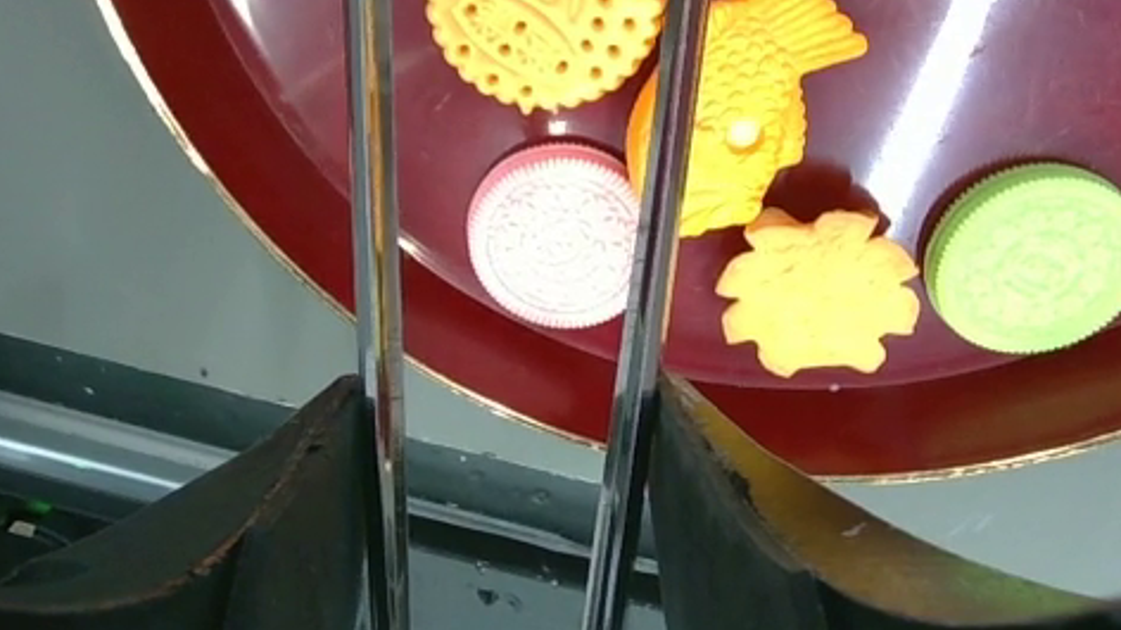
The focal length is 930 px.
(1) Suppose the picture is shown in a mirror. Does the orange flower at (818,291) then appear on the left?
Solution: yes
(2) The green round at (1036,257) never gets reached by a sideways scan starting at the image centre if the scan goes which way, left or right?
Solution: left
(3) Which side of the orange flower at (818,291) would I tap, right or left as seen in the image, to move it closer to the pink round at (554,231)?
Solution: right
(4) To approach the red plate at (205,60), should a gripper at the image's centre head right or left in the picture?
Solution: left
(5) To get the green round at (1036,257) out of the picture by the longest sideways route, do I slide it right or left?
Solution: left
